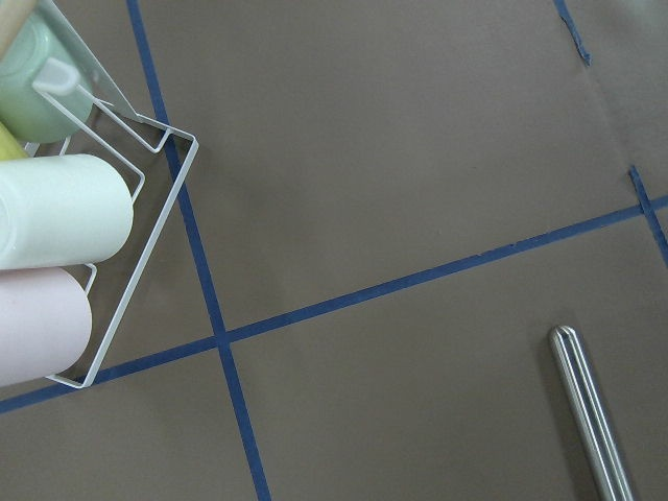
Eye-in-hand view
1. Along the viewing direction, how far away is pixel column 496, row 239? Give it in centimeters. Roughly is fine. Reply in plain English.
Pixel column 496, row 239 has a depth from the camera of 43 centimeters.
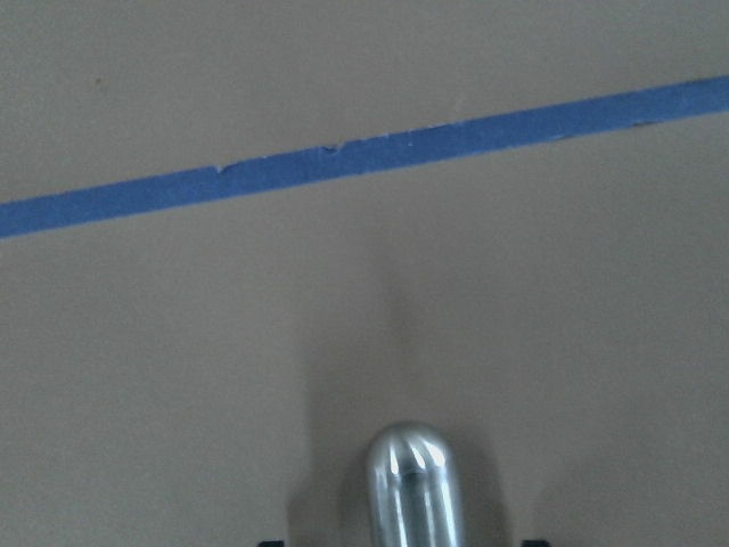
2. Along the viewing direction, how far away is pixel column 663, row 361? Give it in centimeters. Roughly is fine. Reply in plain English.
Pixel column 663, row 361 has a depth from the camera of 15 centimeters.
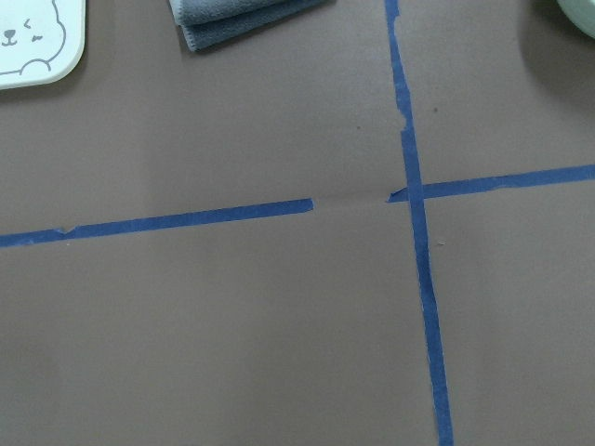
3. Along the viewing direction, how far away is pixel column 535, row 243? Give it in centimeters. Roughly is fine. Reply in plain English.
Pixel column 535, row 243 has a depth from the camera of 29 centimeters.
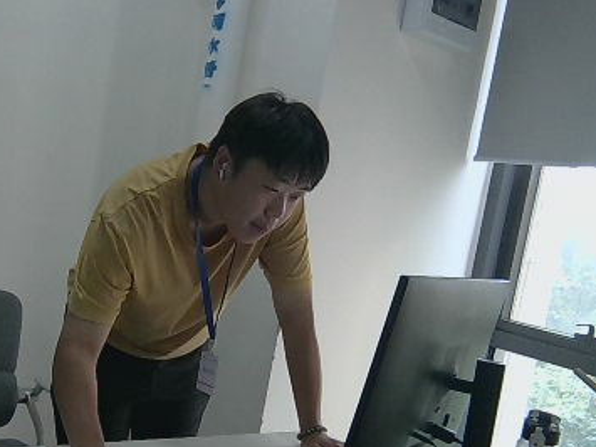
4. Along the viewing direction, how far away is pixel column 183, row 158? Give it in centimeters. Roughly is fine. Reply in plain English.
Pixel column 183, row 158 has a depth from the camera of 148 centimeters.
